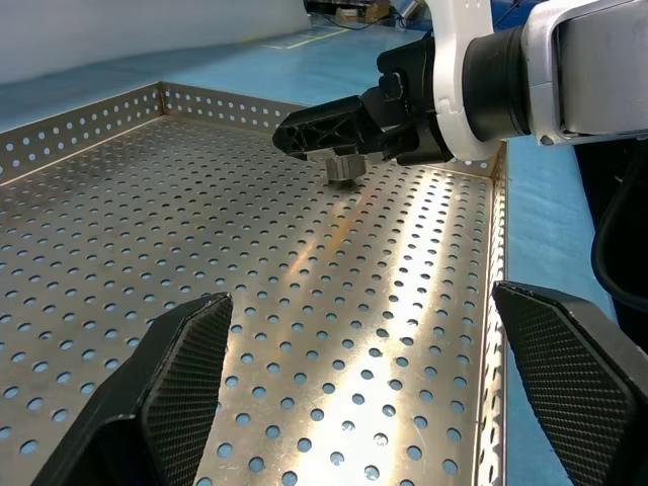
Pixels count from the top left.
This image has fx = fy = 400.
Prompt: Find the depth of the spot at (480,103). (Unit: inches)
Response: 7.4

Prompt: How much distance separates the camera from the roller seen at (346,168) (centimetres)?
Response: 36.7

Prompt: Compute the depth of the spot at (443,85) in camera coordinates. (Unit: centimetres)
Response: 19.2

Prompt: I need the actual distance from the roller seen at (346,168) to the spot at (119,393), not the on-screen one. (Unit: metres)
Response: 0.323

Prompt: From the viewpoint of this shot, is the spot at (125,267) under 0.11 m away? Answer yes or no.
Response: no

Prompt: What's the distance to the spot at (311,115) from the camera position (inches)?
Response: 10.0

